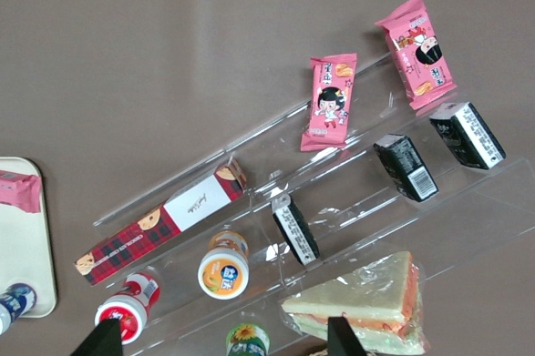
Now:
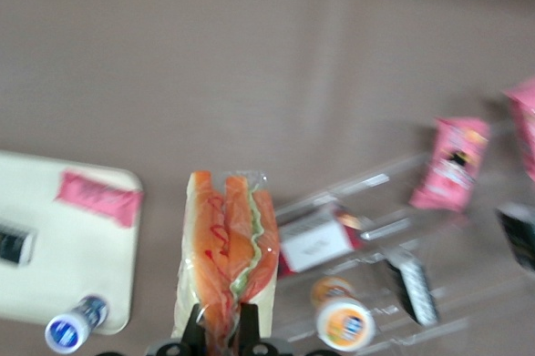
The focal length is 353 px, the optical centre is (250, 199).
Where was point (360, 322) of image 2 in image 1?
[236, 271]
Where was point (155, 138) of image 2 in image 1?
[45, 119]
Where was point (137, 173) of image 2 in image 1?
[32, 158]
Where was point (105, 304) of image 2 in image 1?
[31, 290]
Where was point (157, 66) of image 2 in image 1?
[31, 43]
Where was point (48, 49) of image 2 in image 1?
out of view
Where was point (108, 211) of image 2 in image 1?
[9, 199]
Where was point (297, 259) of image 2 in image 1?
[183, 218]
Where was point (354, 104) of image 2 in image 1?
[236, 55]
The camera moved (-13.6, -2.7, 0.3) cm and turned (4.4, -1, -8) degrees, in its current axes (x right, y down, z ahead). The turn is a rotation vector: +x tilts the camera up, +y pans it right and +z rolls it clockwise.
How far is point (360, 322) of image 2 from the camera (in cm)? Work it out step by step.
Same point in image 1: (236, 271)
Lens distortion: small
Corrected for the turn = (236, 271) rotated by (-4.4, 1, 8) degrees = (230, 297)
Shift in x = 230 - 360 = -130 px
Pixels from centre = 230 - 250 = -20 px
Depth = (focal length * move right - pixels from centre * move ahead) / shift = (353 * (-13.6) - (-20) * 0.3) / (-130) = (-4800.8 - (-6)) / (-130) = -4794.8 / (-130) = 36.9 cm
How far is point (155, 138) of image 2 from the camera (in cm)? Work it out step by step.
Same point in image 1: (45, 119)
Lens distortion: small
Corrected for the turn = (45, 119) rotated by (-4.4, 1, 8) degrees = (67, 121)
Shift in x = 67 - 155 = -88 px
Pixels from centre = 67 - 250 = -183 px
Depth = (focal length * move right - pixels from centre * move ahead) / shift = (353 * (-13.6) - (-183) * 0.3) / (-88) = (-4800.8 - (-54.9)) / (-88) = -4745.9 / (-88) = 53.9 cm
